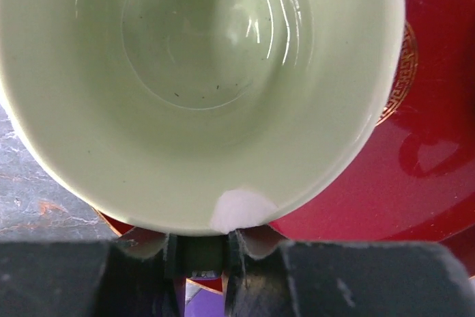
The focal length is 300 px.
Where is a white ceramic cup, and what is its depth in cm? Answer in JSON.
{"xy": [193, 98], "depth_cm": 14.9}
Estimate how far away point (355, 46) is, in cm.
9.1
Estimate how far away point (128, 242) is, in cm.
7.3
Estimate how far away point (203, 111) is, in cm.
14.7
